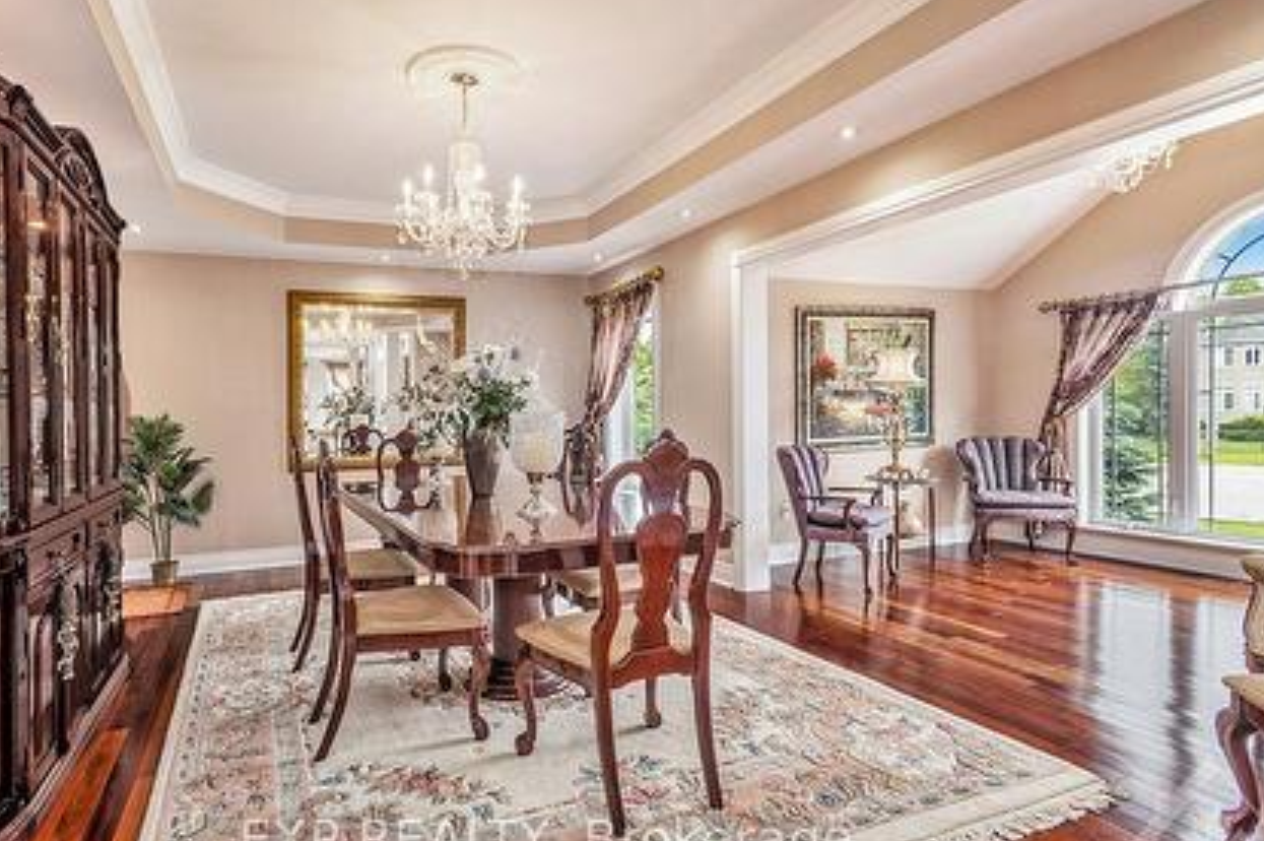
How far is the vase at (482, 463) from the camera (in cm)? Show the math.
Endpoints: (482, 427), (482, 498)
Real size ~ 32.6 cm
Apparent size = 498 - 427 = 71 px
Focal length ~ 740 px
Depth = focal length * real size / apparent size = 740 * 32.6 / 71 = 339.8 cm
